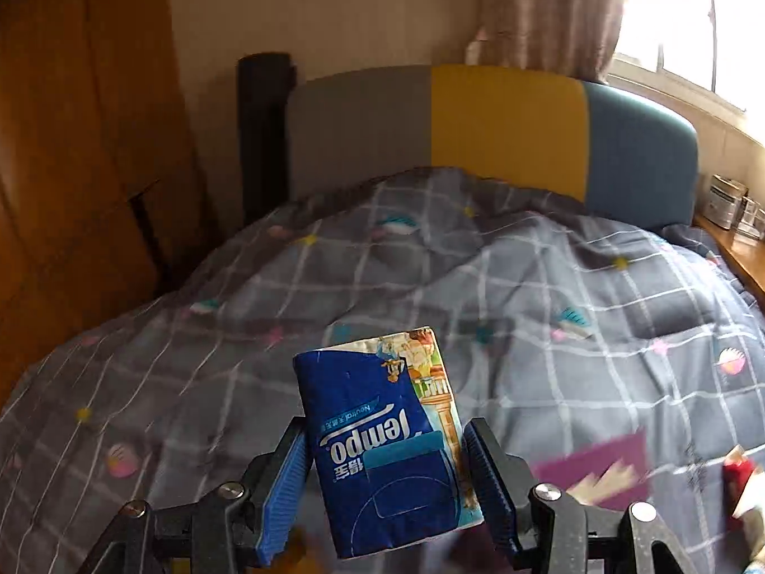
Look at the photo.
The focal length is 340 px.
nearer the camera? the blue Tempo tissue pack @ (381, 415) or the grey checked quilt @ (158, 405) The blue Tempo tissue pack
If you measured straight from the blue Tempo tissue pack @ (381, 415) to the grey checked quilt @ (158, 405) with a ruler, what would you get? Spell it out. Forty-four centimetres
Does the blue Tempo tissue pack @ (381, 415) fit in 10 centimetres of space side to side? Yes
